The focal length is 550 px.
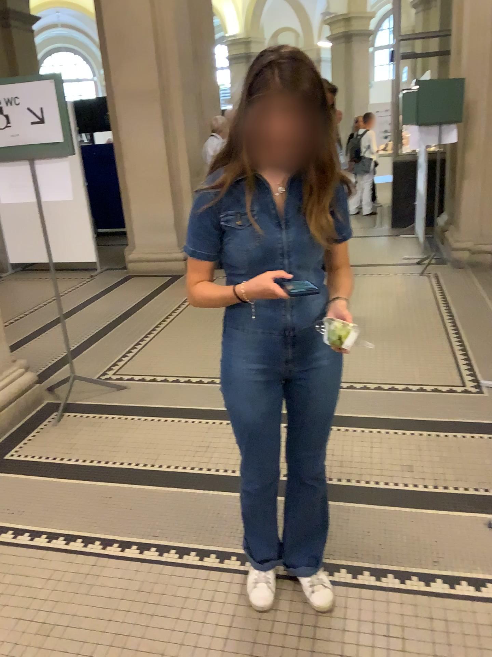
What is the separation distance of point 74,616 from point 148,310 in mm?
3305

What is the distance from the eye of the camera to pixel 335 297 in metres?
1.54

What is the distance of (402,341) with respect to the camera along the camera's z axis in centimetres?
385

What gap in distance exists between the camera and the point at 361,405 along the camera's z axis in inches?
119

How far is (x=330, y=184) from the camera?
54.5 inches

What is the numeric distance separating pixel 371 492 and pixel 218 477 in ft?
2.21

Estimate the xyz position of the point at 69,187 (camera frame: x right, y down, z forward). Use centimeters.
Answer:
(-96, -75, 296)

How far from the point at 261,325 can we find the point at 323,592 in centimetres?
97

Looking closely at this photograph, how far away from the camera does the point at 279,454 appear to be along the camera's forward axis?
1766 mm

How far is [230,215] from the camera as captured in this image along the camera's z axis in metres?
1.41

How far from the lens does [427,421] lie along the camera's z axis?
2.83 metres

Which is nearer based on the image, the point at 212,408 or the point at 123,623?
the point at 123,623

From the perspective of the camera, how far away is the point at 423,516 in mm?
2152

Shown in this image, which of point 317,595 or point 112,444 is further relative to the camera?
point 112,444

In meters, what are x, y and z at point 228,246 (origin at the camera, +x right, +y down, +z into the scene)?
(-0.05, -0.21, 1.45)

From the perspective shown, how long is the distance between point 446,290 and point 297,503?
3.58 metres

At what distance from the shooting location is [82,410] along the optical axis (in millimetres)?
3189

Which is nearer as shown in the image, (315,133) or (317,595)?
(315,133)

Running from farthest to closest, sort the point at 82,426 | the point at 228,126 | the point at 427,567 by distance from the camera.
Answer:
the point at 82,426, the point at 427,567, the point at 228,126

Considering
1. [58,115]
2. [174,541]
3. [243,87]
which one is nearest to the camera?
[243,87]

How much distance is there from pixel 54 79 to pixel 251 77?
194 cm

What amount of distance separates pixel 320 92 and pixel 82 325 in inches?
145

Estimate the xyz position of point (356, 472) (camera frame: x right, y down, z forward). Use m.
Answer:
(0.49, 0.65, 2.44)
